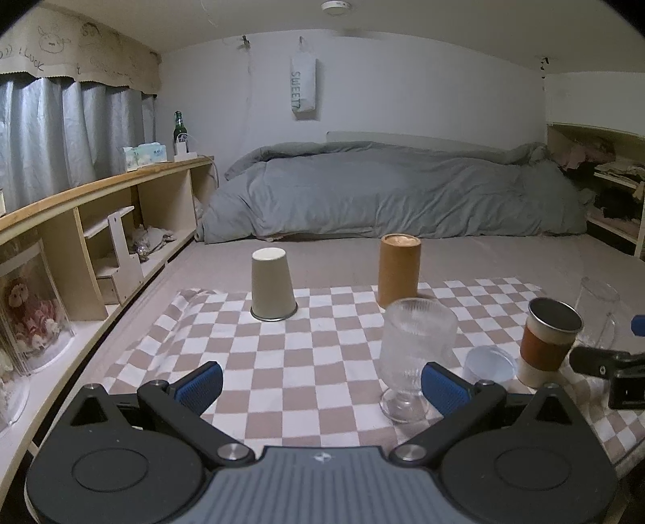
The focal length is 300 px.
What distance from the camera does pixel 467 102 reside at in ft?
4.108

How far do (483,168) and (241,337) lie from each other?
1.406 m

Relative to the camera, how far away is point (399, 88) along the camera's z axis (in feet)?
4.007

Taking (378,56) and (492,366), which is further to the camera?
(378,56)

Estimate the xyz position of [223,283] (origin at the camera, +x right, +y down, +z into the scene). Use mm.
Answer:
(-256, -27, 761)

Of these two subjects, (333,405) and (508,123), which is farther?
(508,123)

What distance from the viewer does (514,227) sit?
1.136m

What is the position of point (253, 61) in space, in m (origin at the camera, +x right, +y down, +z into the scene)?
(-0.327, -1.126, 1.110)

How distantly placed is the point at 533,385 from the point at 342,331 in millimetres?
299

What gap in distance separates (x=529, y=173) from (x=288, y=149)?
1318 mm

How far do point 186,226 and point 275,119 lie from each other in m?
0.672

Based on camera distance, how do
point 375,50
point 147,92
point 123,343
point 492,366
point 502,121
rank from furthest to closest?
1. point 502,121
2. point 375,50
3. point 147,92
4. point 123,343
5. point 492,366

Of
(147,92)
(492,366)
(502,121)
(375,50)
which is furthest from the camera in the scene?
(502,121)

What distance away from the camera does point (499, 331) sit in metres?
0.439

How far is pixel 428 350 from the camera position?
25.5 cm

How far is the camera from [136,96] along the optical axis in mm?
952

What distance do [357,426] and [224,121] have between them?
1.457 meters

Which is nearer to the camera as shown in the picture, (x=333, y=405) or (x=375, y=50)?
(x=333, y=405)

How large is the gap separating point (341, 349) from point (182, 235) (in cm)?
90.7

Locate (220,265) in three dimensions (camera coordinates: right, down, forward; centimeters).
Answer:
(-30.5, -8.6, 87.7)

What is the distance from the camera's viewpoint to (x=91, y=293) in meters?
0.497

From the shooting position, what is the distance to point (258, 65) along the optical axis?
1121 mm

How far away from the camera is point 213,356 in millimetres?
412
